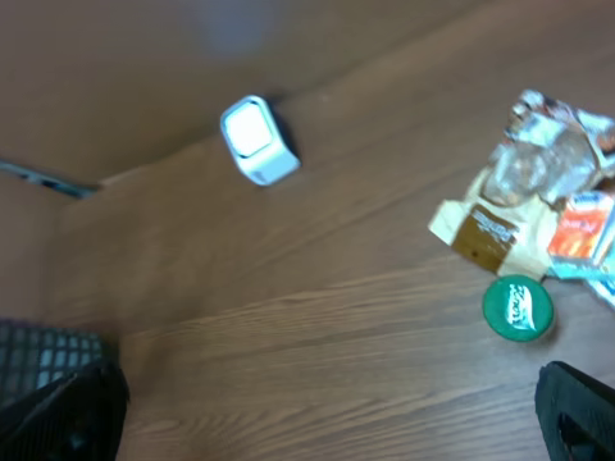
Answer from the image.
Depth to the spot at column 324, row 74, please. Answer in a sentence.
From where the picture was taken, the spot at column 324, row 74 is about 74.2 cm away.
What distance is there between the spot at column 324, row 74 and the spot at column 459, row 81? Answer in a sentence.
Between the spot at column 324, row 74 and the spot at column 459, row 81, the distance is 24.9 cm.
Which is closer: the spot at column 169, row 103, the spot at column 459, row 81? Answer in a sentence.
Of the spot at column 169, row 103 and the spot at column 459, row 81, nearest the camera position is the spot at column 459, row 81.
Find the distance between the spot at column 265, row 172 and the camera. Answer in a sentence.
The camera is separated from the spot at column 265, row 172 by 70.9 cm.
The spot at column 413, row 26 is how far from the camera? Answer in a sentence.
The spot at column 413, row 26 is at a depth of 64.5 cm.
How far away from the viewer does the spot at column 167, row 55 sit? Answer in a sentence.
The depth of the spot at column 167, row 55 is 69.1 cm.
